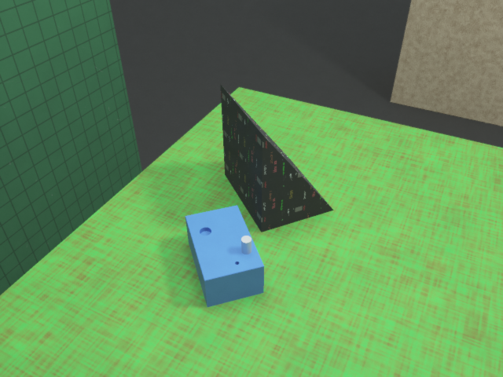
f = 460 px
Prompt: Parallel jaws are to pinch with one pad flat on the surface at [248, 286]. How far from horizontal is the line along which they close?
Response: 0 degrees

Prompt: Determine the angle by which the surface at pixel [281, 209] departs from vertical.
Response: 0 degrees

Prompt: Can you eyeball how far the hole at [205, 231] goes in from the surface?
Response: 0.6 cm

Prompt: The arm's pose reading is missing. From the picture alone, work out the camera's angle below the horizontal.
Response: 39 degrees

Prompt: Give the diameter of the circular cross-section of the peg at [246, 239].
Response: 1.1 cm

